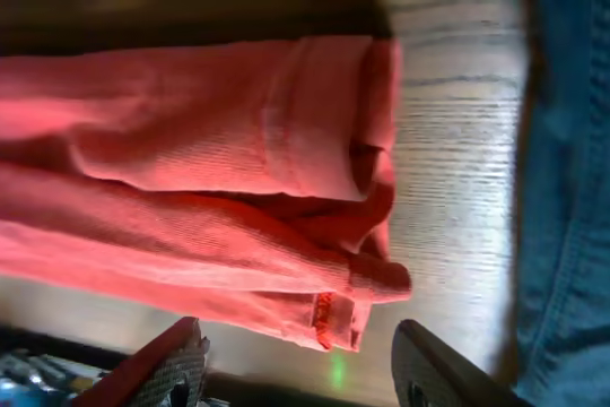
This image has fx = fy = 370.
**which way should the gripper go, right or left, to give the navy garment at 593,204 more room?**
Left.

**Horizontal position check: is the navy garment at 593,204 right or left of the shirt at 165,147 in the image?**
Right.

